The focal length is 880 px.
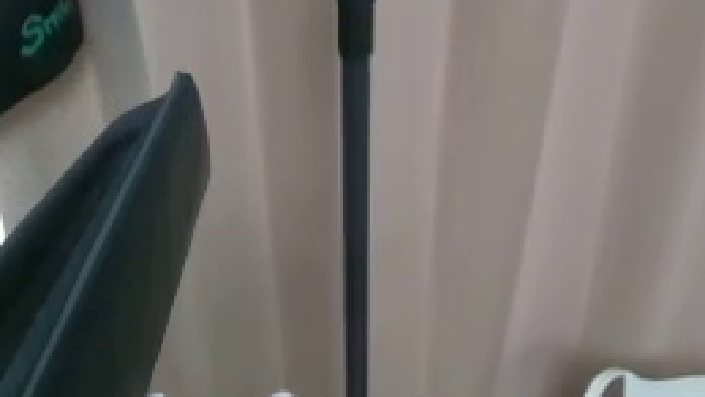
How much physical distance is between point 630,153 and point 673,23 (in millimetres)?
171

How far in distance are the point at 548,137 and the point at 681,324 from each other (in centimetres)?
35.0

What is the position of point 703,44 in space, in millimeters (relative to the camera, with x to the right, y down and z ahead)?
(375, -163, 886)

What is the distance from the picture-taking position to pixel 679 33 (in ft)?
2.934

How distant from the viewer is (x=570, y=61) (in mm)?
906

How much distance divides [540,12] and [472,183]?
240 mm

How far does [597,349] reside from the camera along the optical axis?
1165 mm

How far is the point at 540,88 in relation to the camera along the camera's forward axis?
92.8 centimetres

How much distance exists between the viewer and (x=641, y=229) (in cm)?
103.7

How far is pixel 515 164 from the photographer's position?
993 millimetres

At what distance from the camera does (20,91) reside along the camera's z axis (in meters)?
0.841

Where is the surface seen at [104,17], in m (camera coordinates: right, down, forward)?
(-0.248, -0.186, 0.925)

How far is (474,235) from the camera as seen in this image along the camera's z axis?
1079 millimetres

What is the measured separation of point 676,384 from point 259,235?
529mm

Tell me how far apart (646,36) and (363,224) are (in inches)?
15.85

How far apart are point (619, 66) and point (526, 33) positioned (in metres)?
0.116

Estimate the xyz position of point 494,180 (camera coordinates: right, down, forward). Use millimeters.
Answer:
(171, -21, 1023)

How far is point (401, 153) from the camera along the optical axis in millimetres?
1024
